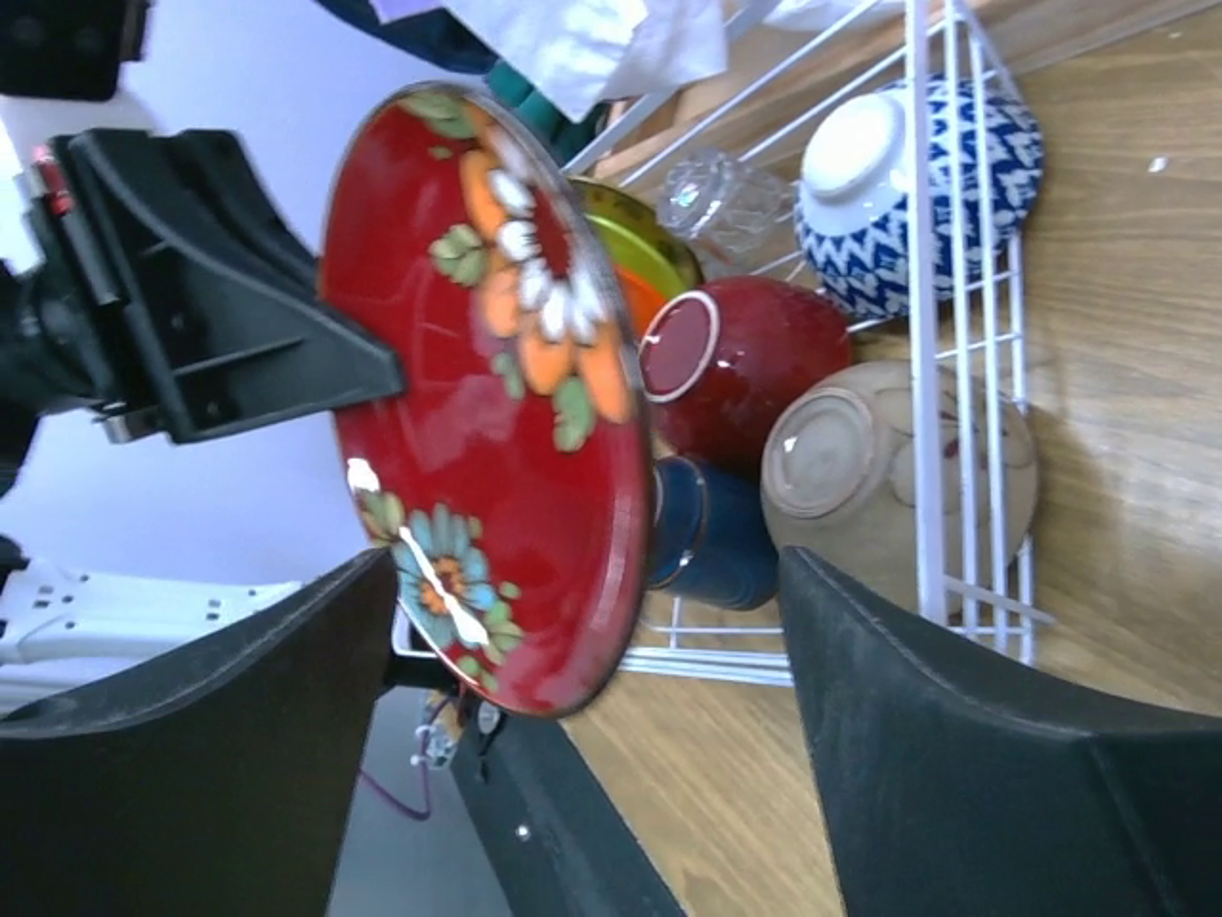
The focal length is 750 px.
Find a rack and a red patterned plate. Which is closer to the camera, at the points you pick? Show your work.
Rack: pixel (690, 640), depth ≈ 43.9 cm
Red patterned plate: pixel (503, 478), depth ≈ 19.6 cm
Compare the depths: 19.6 < 43.9
Closer to the camera: red patterned plate
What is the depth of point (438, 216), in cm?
18.7
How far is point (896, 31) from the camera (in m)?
0.353
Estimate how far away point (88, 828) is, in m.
0.062
